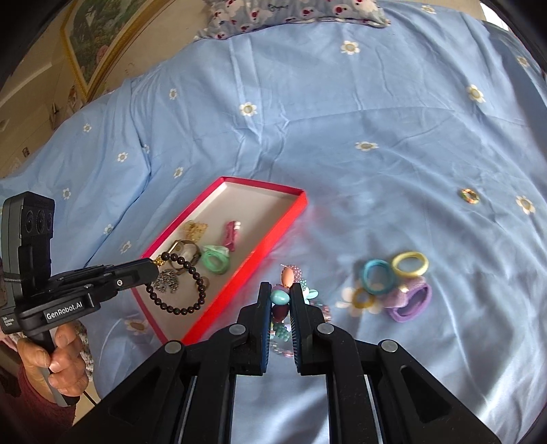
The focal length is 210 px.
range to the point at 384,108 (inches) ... 14.2
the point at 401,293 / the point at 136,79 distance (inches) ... 49.8
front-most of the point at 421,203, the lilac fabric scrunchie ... lilac fabric scrunchie
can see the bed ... YES
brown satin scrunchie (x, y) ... not in this picture
